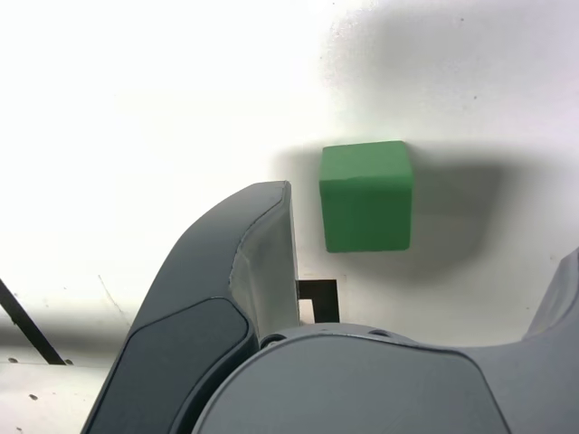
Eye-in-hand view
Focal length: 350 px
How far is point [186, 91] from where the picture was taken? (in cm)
The camera is 17.9 cm from point [186, 91].
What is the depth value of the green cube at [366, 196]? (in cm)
Its depth is about 15.0 cm.
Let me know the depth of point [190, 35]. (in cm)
16.5 cm.
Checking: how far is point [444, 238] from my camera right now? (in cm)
The depth is 20.5 cm.
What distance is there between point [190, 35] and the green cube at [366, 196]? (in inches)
Close to 4.4 in.
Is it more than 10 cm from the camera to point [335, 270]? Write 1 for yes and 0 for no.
1
